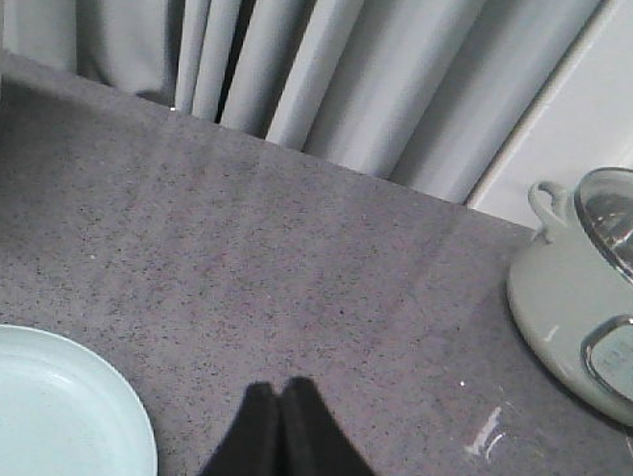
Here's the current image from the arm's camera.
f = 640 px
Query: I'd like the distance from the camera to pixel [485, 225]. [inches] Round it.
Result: 30
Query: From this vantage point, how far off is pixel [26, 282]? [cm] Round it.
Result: 48
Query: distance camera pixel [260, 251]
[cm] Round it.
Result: 60
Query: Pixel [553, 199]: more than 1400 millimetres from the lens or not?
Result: no
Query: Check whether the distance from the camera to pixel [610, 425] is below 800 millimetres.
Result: yes
